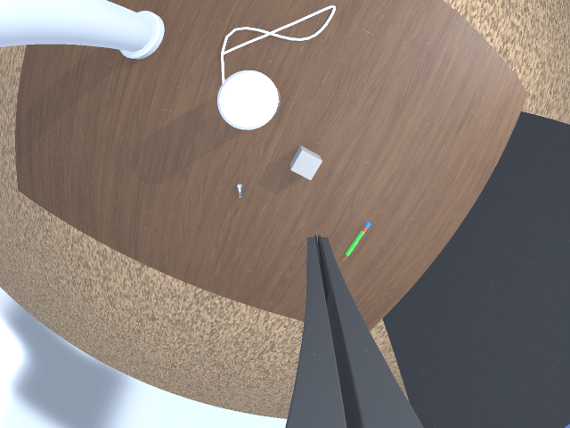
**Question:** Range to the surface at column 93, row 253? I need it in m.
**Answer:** 1.681 meters from the camera.

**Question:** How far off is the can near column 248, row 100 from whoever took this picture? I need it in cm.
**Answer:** Approximately 26.1 centimeters.

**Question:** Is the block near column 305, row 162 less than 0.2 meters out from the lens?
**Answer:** No.

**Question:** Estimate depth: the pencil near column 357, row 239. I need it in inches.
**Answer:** 18.4 inches or so.

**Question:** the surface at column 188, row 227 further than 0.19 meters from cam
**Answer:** Yes.

